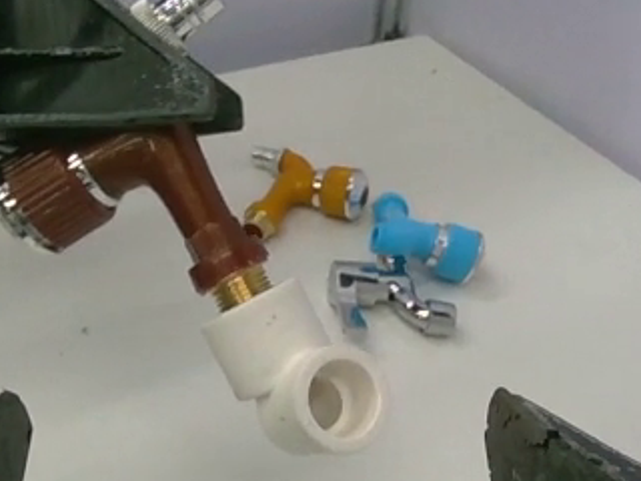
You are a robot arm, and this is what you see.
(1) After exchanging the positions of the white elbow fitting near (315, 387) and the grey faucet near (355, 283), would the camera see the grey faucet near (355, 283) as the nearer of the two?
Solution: yes
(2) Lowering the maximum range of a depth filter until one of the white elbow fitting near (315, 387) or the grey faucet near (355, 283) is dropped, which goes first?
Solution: the grey faucet
